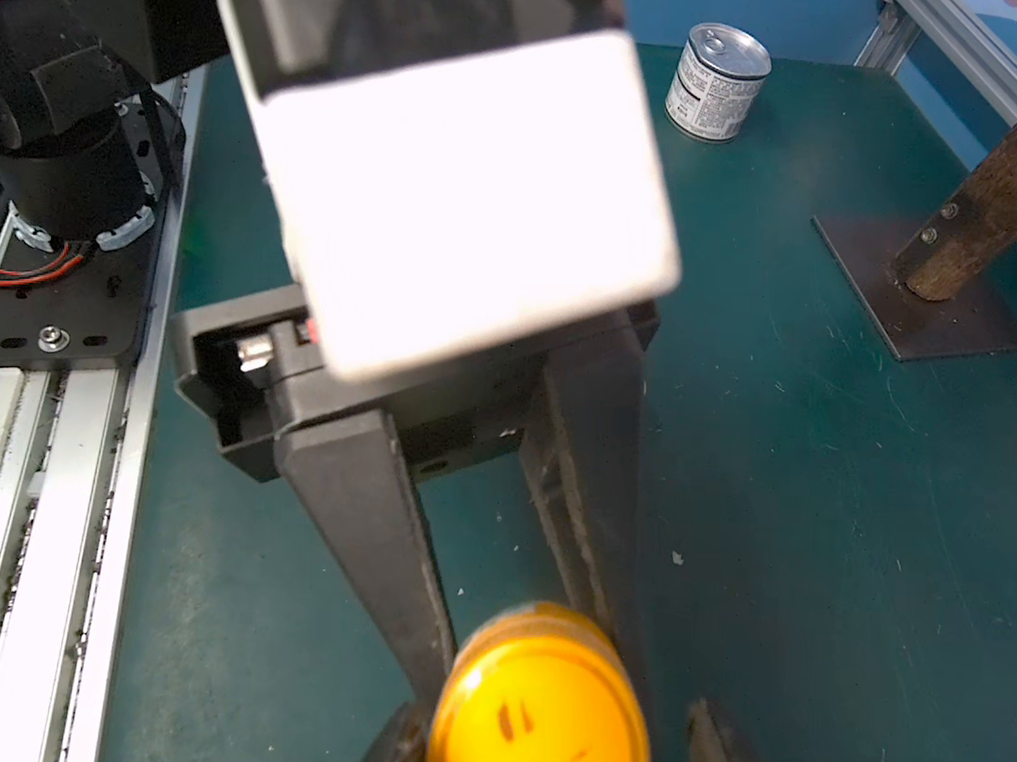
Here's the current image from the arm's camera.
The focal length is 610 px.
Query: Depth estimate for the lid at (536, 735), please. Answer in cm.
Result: 8.9
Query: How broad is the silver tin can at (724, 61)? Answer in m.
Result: 0.071
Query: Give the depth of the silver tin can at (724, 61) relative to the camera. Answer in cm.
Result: 53.0
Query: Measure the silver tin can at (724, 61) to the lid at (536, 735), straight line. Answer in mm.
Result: 563
